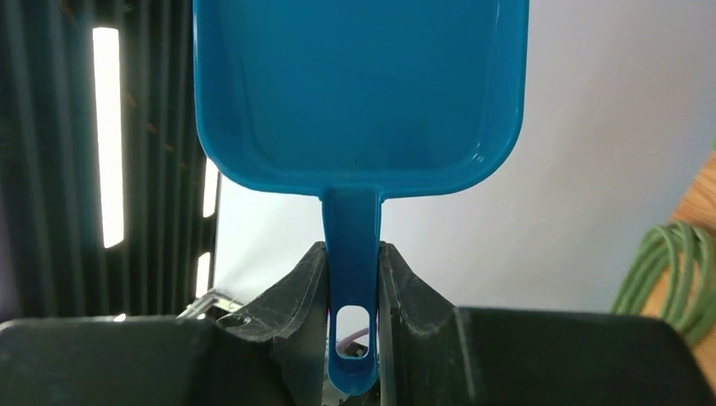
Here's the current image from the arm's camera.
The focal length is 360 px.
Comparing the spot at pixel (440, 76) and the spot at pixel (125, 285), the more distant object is the spot at pixel (125, 285).
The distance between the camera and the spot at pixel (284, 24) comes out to 5 in.
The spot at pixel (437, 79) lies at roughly 5 in from the camera.
